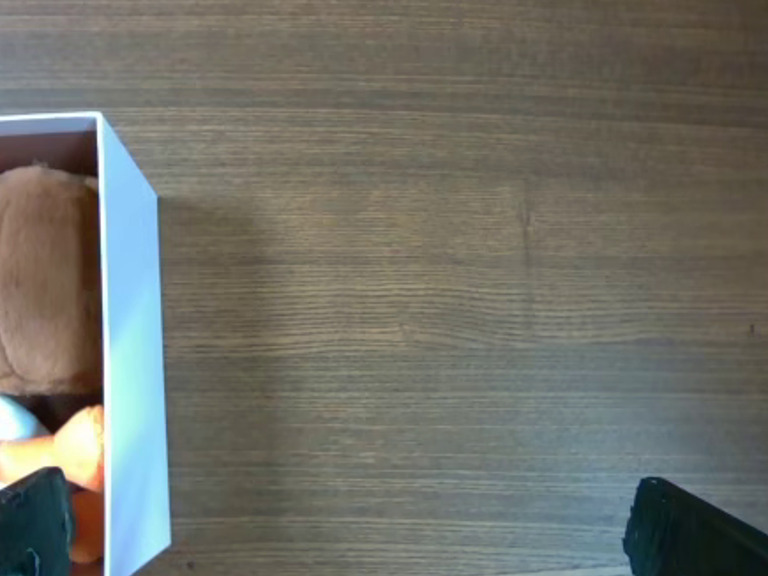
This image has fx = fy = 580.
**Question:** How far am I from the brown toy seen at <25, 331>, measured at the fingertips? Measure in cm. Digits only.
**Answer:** 19

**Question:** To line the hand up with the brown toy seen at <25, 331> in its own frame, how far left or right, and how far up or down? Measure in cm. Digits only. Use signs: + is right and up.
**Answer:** (-14, -4)

